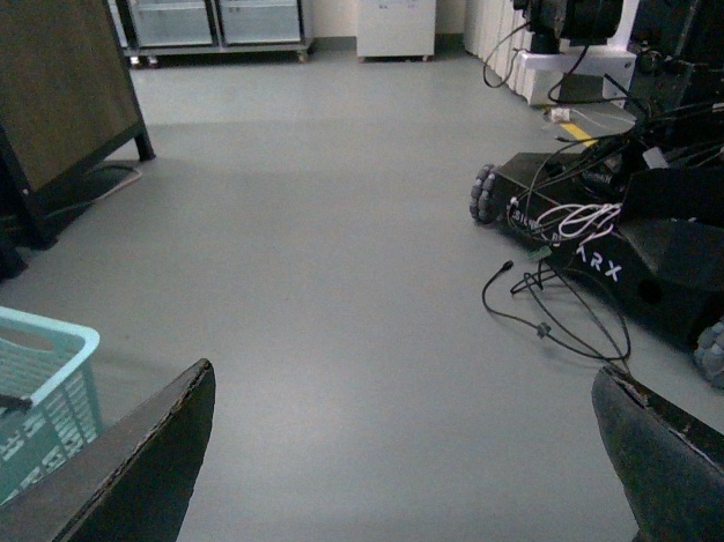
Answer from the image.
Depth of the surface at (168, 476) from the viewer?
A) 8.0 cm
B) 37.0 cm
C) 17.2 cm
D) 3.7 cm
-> A
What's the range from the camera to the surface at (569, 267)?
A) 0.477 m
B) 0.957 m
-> B
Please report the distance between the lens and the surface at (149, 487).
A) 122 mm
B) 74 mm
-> B
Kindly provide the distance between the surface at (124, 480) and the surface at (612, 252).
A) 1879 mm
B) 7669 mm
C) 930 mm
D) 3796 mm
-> C
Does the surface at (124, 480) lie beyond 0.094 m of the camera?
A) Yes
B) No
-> B
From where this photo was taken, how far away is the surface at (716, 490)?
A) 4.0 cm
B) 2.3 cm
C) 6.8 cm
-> C
